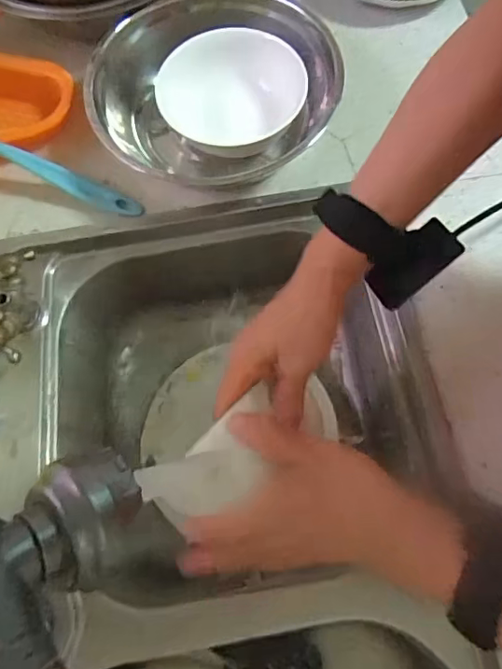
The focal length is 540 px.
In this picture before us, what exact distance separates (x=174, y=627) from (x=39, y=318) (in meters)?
0.283

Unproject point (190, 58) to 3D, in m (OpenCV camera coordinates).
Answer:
(-0.062, -0.286, 0.505)

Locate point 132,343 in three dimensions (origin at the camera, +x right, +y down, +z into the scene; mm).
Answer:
(-136, 0, 641)

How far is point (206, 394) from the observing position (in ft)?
1.974

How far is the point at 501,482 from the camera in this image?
441 millimetres

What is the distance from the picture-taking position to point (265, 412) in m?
0.370

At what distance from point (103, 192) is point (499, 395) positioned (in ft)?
1.355

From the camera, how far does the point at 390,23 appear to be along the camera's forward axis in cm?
58.6

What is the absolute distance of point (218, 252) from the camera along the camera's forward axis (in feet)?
1.802

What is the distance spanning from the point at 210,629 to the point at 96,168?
430 millimetres

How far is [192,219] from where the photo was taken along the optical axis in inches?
20.57

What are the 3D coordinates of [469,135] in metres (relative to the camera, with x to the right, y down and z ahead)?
(0.135, -0.125, 0.309)

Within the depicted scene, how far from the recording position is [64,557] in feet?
0.707

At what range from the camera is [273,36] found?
0.502 m

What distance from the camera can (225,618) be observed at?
0.446m

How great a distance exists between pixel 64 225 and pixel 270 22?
0.985ft
